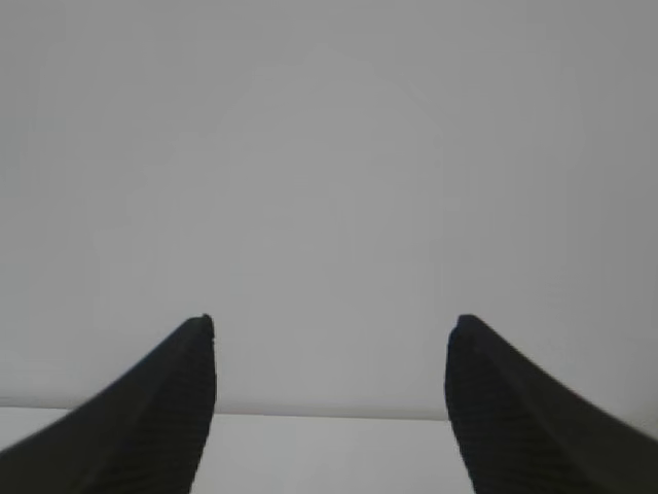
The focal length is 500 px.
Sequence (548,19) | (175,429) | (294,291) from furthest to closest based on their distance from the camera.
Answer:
(294,291), (548,19), (175,429)

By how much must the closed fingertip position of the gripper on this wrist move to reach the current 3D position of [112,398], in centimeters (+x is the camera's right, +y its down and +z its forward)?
(-3.4, 0.2, -3.9)

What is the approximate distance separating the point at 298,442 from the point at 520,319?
275 millimetres

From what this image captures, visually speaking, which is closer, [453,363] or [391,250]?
[453,363]

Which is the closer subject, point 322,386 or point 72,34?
point 72,34

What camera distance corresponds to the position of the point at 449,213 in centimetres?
47.1

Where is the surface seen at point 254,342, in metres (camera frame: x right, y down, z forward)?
(-0.084, 0.124, 0.552)

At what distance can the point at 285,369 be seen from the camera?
1.855 ft

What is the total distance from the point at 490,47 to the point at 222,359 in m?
0.42

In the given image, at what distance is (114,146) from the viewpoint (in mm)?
469

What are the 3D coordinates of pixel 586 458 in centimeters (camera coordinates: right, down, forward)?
(3.3, 2.9, 6.5)

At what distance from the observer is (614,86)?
0.41m

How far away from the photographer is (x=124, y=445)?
71 mm

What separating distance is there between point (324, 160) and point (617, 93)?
9.77 inches

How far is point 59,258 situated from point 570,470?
0.56m

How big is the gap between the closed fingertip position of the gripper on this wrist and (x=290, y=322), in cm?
42.5

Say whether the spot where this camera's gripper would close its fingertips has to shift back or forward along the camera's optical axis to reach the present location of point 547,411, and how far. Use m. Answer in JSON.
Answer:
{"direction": "back", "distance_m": 0.043}

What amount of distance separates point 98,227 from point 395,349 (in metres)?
0.33

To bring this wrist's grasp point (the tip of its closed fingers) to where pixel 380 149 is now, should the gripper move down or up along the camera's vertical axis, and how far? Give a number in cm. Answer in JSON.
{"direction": "up", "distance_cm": 9.6}

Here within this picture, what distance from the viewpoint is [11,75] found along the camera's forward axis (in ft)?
1.47

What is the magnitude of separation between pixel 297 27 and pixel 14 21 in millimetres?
240

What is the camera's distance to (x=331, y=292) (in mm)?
516

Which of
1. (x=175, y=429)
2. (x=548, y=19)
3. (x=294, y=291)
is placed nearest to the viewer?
(x=175, y=429)

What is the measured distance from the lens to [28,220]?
507mm

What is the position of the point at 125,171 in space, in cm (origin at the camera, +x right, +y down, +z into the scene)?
(-19.4, -5.4, 47.8)

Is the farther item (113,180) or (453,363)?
(113,180)

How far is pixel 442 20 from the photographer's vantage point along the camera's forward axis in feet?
1.33
